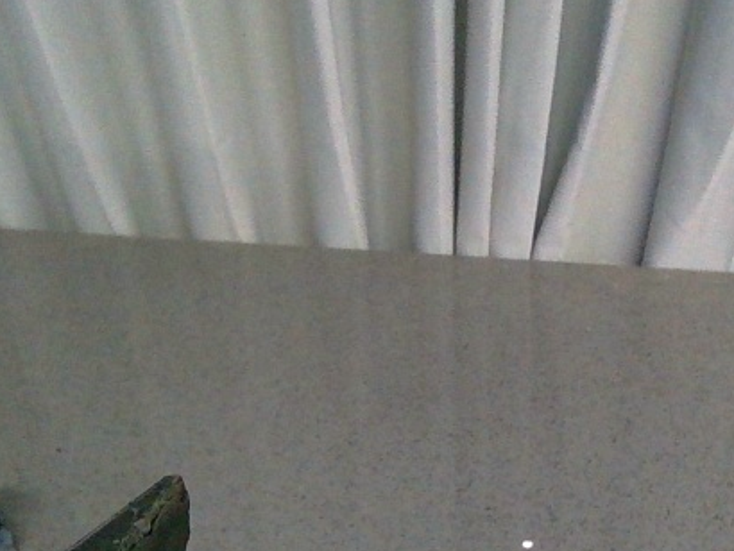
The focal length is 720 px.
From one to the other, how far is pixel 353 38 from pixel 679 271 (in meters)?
0.346

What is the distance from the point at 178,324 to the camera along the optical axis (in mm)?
590

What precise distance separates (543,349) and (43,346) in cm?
38.4

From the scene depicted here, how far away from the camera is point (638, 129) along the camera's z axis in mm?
580

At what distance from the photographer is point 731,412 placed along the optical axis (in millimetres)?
437

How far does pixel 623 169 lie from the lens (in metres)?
0.600

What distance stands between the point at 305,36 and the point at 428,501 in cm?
39.8

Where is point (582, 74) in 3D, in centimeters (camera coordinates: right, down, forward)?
(16.7, -15.5, 55.4)

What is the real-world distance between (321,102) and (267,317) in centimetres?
19.1

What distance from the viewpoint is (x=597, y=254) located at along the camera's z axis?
643mm

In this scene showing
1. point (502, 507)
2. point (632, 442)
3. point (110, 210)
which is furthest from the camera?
point (110, 210)

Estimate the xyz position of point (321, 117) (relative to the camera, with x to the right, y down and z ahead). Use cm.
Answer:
(-3.8, -13.6, 64.0)

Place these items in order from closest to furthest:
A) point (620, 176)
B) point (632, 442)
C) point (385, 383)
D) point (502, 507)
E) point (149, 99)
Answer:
1. point (502, 507)
2. point (632, 442)
3. point (385, 383)
4. point (620, 176)
5. point (149, 99)

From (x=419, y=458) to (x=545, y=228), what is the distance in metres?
0.286

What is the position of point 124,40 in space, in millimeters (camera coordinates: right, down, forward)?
(-216, -210, 679)

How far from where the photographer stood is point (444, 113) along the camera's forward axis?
23.99 inches

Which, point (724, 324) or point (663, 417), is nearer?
point (663, 417)

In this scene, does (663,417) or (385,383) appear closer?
(663,417)

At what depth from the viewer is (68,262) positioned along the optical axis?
0.712 metres

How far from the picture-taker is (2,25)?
0.697 meters

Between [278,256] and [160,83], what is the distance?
186 millimetres

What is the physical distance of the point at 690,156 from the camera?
0.554m

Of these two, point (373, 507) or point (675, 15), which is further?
point (675, 15)
